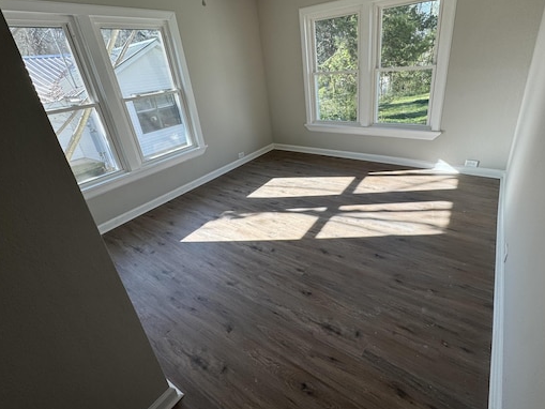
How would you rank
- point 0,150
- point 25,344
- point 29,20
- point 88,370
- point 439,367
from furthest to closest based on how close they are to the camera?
1. point 29,20
2. point 439,367
3. point 88,370
4. point 25,344
5. point 0,150

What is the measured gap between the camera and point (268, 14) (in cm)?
394

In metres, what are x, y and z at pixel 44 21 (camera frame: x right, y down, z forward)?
(-1.93, -1.57, 2.44)

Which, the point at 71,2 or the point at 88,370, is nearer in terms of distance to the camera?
the point at 88,370

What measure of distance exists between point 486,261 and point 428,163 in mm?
1822

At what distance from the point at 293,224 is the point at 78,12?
8.94 ft

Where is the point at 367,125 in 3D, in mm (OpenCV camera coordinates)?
(1353, -1112, 3753)

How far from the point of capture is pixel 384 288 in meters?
1.92

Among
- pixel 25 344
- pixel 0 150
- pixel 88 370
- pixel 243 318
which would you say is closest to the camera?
pixel 0 150

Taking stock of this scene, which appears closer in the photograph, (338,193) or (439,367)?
(439,367)

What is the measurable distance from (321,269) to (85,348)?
4.88ft

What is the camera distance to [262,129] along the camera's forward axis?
4.71 m

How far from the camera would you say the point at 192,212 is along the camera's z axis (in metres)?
3.28

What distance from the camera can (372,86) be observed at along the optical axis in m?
3.48

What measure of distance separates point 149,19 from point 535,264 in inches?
149

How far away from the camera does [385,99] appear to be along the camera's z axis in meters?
3.51

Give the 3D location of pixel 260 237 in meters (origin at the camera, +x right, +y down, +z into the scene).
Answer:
(-0.09, 0.29, 2.65)

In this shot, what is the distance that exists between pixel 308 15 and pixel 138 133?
2.67 meters

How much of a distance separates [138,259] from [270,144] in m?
3.05

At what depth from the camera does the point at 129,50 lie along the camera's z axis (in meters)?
3.01

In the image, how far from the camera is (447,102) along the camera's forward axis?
3041 mm

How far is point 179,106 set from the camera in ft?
11.6

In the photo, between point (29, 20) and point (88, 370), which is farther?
point (29, 20)
